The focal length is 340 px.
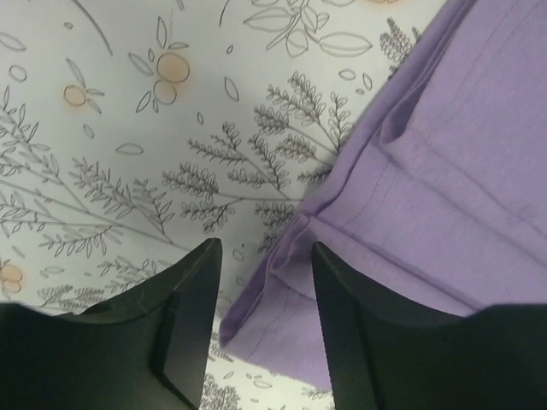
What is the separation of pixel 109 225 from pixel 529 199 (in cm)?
19.7

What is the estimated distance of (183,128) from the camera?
0.462ft

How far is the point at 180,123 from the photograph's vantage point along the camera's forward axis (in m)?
0.140

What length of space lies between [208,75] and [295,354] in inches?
5.22

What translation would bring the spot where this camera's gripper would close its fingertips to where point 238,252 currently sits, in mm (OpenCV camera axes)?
(-13, 3, 13)

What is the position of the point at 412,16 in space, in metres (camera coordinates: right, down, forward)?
(0.056, -0.073, 0.126)

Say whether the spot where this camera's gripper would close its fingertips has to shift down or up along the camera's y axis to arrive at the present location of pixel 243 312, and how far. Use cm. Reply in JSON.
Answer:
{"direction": "down", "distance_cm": 3.3}

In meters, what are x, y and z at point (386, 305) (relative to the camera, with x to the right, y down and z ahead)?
(0.028, 0.023, 0.078)

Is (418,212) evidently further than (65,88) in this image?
Yes

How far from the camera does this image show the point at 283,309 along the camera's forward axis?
15.6 centimetres

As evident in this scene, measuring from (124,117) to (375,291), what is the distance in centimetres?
11.8

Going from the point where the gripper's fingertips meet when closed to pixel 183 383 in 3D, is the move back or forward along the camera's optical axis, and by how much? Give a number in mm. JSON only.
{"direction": "back", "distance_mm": 61}

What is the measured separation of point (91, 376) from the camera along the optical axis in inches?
1.99

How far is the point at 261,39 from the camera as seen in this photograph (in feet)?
0.422

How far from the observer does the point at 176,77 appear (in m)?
0.133

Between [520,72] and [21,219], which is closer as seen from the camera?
[520,72]

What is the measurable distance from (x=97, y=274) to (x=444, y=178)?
6.77 inches

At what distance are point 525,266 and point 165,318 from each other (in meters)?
0.180

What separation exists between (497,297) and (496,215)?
0.160 feet

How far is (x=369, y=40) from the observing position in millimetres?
129

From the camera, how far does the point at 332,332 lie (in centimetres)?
9.9

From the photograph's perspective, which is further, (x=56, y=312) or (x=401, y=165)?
(x=56, y=312)

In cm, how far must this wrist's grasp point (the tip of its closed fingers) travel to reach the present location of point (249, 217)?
1.7

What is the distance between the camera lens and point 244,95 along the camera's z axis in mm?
136

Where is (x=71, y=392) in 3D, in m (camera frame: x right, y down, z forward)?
(-0.027, 0.025, 0.045)
